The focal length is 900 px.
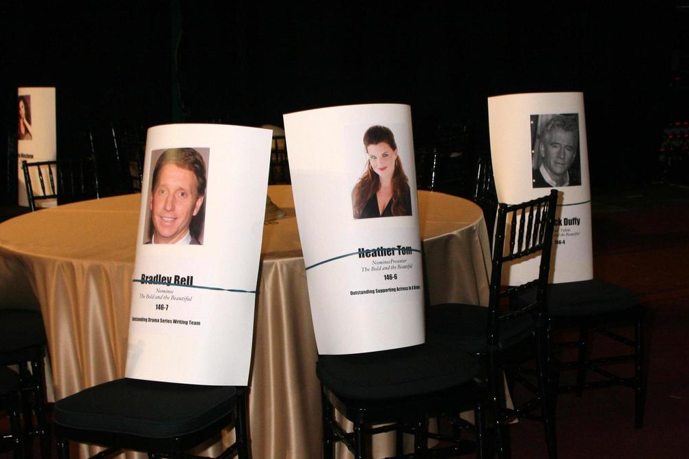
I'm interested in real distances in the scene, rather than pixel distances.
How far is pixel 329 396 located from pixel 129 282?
0.66 meters

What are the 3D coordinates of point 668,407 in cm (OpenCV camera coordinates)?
(123, 68, 337)

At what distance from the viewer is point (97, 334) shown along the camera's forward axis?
8.88ft

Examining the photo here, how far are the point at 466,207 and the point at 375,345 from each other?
1.27m

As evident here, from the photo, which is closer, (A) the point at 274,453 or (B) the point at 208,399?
(B) the point at 208,399

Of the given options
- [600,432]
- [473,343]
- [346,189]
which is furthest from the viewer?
[600,432]

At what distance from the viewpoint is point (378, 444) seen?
280 cm

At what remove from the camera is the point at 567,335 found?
13.9 ft

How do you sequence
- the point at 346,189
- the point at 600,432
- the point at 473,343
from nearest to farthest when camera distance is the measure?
the point at 346,189
the point at 473,343
the point at 600,432

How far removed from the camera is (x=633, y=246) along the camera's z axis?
241 inches

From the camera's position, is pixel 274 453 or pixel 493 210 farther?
pixel 493 210

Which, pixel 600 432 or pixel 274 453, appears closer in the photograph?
pixel 274 453

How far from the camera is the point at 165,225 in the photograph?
218 cm

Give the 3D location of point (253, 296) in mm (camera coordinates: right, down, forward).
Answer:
(-223, 163, 2216)

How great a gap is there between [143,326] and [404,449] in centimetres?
112

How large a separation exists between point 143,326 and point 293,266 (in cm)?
50

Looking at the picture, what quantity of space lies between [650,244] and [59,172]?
399 cm

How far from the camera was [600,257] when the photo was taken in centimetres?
584

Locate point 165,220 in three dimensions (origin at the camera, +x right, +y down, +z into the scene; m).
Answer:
(-0.43, -0.02, 2.18)

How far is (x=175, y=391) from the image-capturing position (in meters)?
2.29

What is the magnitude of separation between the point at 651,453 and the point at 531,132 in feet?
3.80

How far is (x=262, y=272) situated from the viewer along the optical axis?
254cm

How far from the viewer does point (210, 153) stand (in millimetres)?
2146
